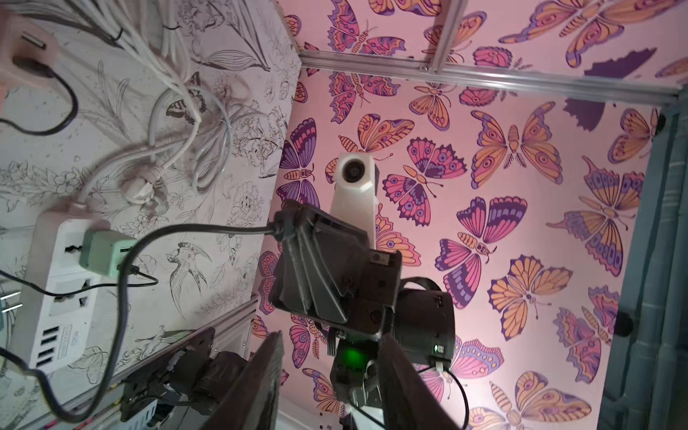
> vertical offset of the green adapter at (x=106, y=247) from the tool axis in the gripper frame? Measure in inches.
2.3 down
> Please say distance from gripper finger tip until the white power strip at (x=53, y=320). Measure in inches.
13.2
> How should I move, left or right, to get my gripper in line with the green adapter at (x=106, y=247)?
left
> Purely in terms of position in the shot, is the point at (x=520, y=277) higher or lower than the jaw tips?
Higher
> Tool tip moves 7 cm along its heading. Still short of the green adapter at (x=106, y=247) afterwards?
Yes
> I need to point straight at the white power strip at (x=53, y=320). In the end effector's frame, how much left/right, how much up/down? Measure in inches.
11.4 to the left / 4.8 down
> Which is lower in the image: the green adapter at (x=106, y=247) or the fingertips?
The fingertips
